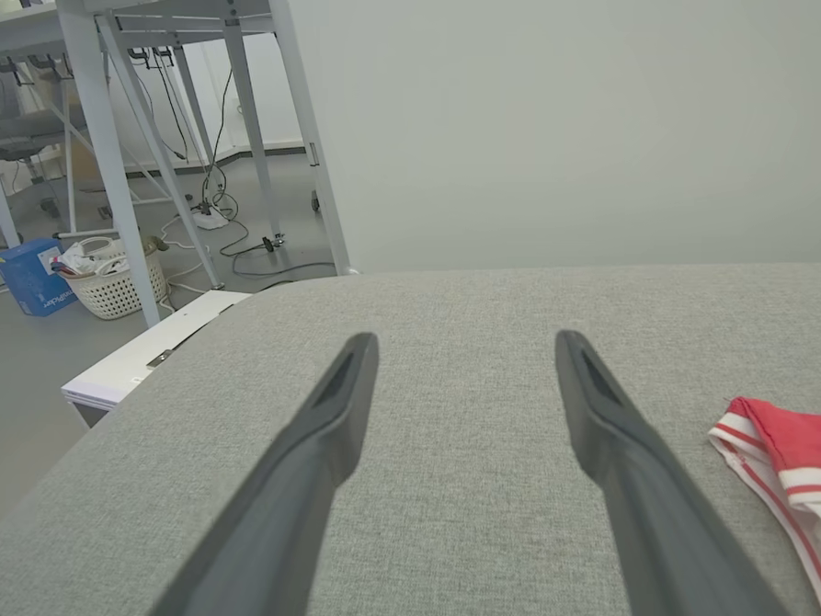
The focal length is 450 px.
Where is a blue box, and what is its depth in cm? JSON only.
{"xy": [41, 292], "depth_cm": 137.7}
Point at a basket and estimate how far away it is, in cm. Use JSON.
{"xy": [107, 295], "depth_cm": 127.1}
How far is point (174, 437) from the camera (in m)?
0.308
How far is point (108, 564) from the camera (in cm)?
23.0
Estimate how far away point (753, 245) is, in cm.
62.5
